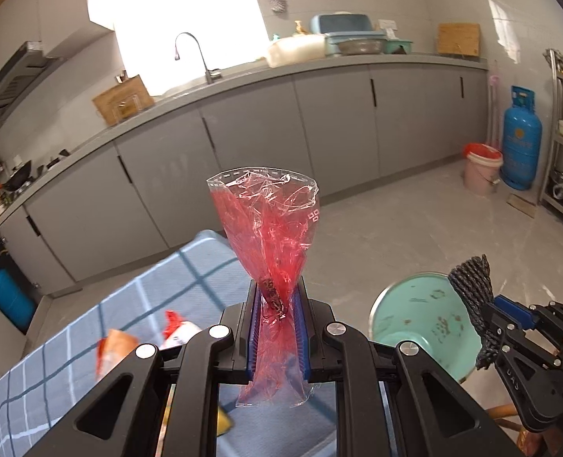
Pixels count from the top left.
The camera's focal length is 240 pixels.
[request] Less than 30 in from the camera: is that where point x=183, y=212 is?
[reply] Nope
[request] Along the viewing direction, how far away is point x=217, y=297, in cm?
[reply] Approx. 34.0 cm
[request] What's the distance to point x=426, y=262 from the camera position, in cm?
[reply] Approx. 87.1 cm
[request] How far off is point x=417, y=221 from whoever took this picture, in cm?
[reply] Approx. 107.3 cm
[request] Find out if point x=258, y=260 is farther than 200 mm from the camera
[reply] Nope
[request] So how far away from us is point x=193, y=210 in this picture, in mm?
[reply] Approx. 1141 mm
